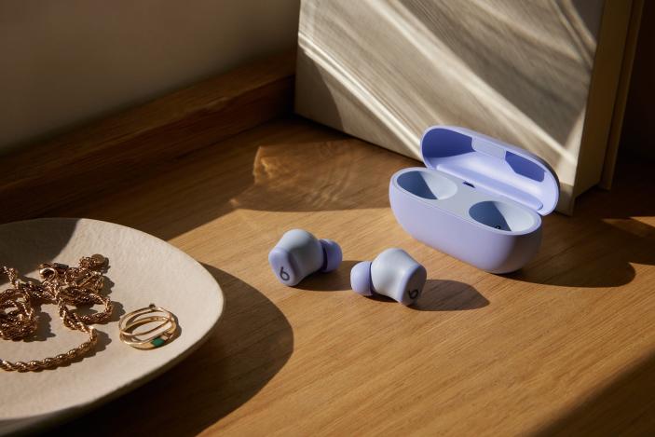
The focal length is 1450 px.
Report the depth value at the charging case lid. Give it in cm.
56.4cm
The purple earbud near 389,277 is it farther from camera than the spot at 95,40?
nope
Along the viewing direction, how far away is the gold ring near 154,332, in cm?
49.6cm
